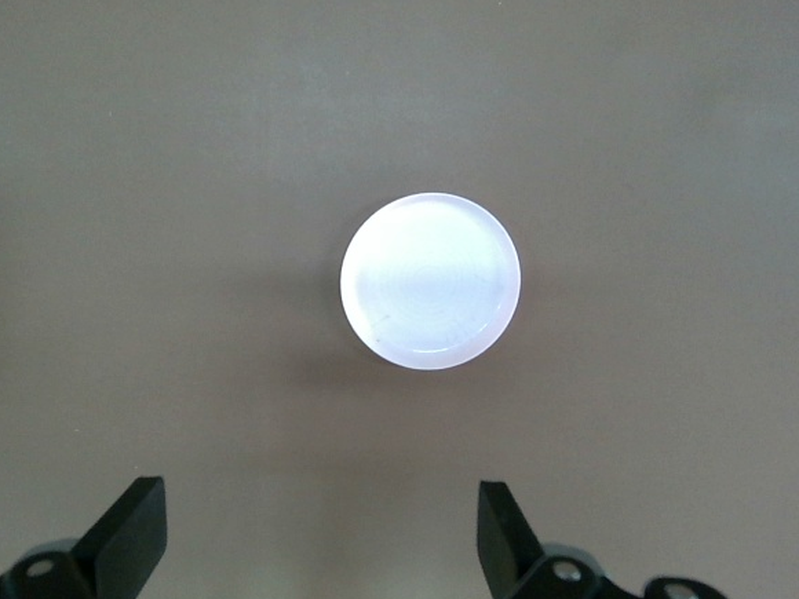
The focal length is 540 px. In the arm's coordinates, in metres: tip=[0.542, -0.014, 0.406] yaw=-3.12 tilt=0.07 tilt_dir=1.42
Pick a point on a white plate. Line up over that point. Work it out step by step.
White plate: pixel (430, 277)
Going straight down, the gripper lands at: (351, 287)
Error right in the image ≈ 0.081 m
Error up in the image ≈ 0.009 m
Image right, in the arm's axes = (cos(yaw), sin(yaw)) = (cos(-3.12), sin(-3.12)) = (-1.000, -0.022)
Image up, in the arm's axes = (-sin(yaw), cos(yaw)) = (0.022, -1.000)
Move = error right × image right + error up × image up = 0.081 × (-1.000, -0.022) + 0.009 × (0.022, -1.000) = (-0.081, -0.011) m
New position = tip + move = (0.542, -0.014) + (-0.081, -0.011) = (0.461, -0.025) m
Distance to move = √((-0.081)² + (-0.011)²) = 0.082 m
Lined up already (within 0.02 m)? 0.082 ≥ 0.02, so no
